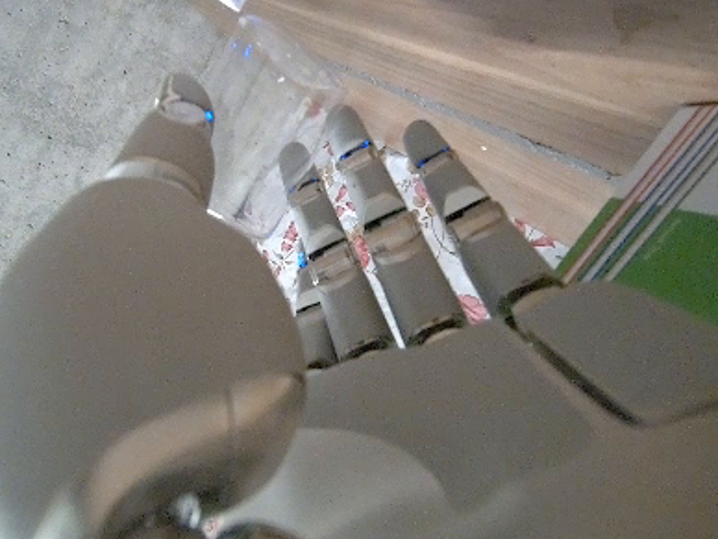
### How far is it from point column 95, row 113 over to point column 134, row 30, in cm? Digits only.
14.5

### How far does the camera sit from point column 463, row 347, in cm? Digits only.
7.1

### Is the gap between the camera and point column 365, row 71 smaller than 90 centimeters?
yes

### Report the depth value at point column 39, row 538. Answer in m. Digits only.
0.035

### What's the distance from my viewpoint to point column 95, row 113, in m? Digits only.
0.636

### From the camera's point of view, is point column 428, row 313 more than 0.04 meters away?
yes

